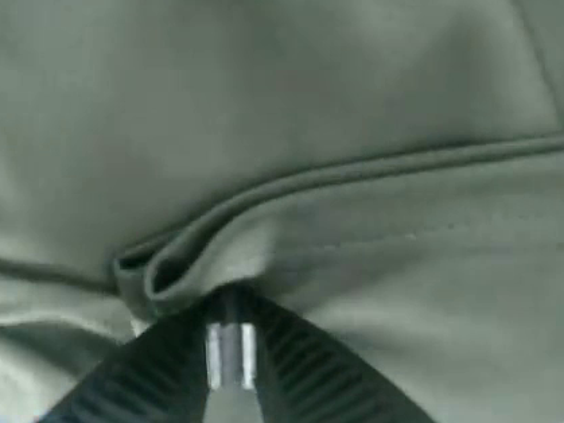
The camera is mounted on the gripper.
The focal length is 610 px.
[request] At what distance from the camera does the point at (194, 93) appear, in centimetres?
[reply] It's 11.1 cm away.
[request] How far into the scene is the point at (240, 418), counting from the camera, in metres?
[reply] 0.136 m from the camera.
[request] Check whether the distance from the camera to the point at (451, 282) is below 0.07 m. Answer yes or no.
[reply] no
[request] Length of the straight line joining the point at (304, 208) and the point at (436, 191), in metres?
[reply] About 0.026 m apart.
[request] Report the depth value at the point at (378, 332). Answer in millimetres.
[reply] Approximately 125 mm.
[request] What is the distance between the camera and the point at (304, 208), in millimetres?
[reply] Approximately 121 mm.
